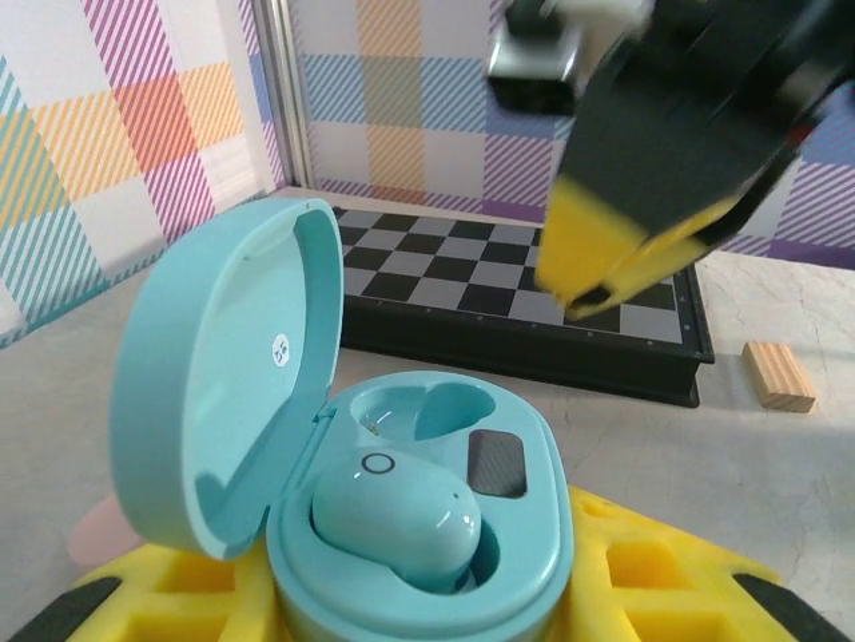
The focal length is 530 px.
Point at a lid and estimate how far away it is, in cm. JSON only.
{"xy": [221, 388], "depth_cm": 7.0}
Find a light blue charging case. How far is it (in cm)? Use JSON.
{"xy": [388, 605], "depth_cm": 5.4}
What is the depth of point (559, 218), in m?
0.172
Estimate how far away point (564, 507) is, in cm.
6.9
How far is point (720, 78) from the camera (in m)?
0.152
